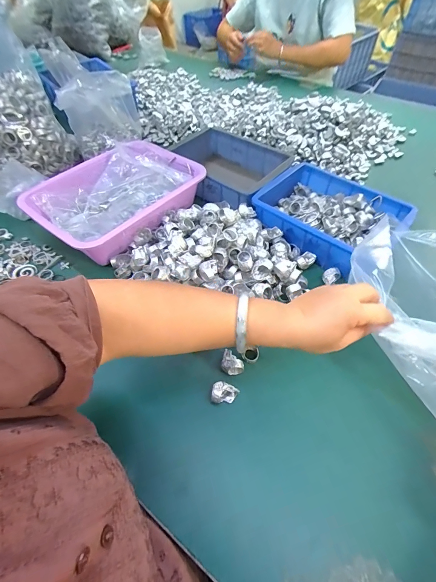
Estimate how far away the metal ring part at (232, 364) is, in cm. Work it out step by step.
Opposite edges: (230, 349), (230, 375)
True size ≈ 3.6 cm
Size in pixels = 375 - 349 = 26 px
Focal length ≈ 300 px
Distance from the camera = focal length × true size / size in pixels = 300 × 3.6 / 26 = 41.5 cm
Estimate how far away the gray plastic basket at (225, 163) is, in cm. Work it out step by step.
Opposite edges: (171, 148), (270, 181)
True size ≈ 23.5 cm
Size in pixels = √((270 - 171)² + (181 - 148)²) = 104 px
Distance from the camera = focal length × true size / size in pixels = 300 × 23.5 / 104 = 67.8 cm
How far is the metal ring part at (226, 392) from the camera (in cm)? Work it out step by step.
Opposite edges: (210, 392), (239, 392)
True size ≈ 3.7 cm
Size in pixels = 239 - 210 = 29 px
Distance from the camera = focal length × true size / size in pixels = 300 × 3.7 / 29 = 38.3 cm
